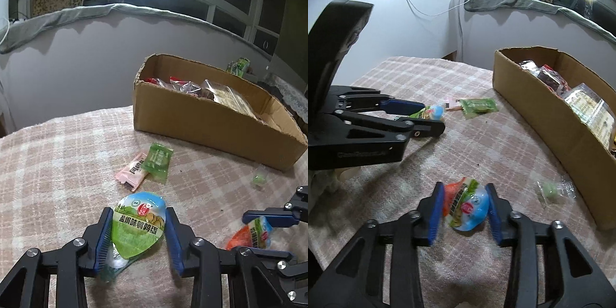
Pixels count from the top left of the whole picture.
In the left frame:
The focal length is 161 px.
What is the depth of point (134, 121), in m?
0.180
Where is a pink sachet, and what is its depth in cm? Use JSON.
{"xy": [132, 172], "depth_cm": 14.7}
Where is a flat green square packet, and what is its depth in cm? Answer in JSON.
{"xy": [157, 160], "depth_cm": 15.5}
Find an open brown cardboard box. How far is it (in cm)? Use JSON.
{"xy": [206, 126], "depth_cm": 15.8}
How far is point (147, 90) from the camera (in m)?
0.142
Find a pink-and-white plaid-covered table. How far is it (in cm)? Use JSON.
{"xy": [25, 179], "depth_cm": 13.5}
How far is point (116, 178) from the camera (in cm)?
14.8
